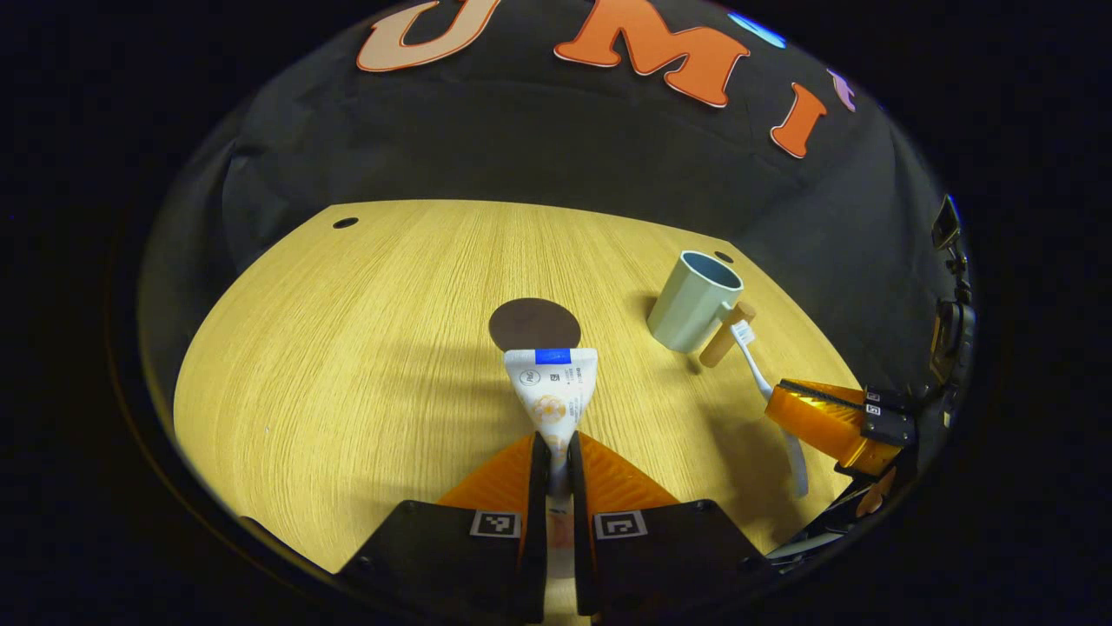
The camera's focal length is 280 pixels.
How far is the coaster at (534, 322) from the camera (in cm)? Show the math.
Actual size ≈ 9.1 cm
Edges: (488, 325), (577, 321)
Apparent size = √((577 − 488)² + (325 − 321)²) = 89 px
Depth = focal length × actual size / apparent size = 280 × 9.1 / 89 = 28.6 cm
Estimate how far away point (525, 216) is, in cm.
48.5
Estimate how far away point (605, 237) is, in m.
0.479
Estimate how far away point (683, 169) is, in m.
0.477
